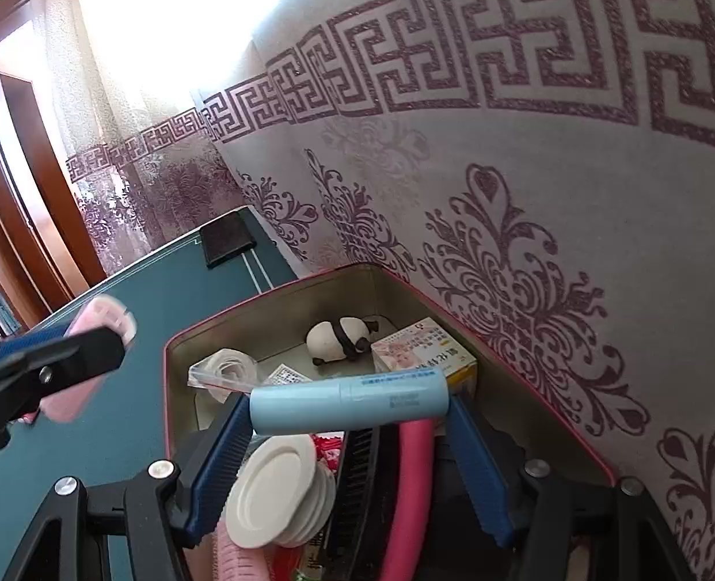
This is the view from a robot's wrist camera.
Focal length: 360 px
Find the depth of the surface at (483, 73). 8.7 centimetres, roughly.
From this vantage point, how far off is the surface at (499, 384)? That's 18.2 centimetres.
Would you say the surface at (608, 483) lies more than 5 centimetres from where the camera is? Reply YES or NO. YES
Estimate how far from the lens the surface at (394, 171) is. The camera is 15.9 centimetres from the surface at (394, 171).
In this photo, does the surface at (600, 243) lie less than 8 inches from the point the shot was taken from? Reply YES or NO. YES
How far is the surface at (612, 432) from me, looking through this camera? Close to 10.4 centimetres.
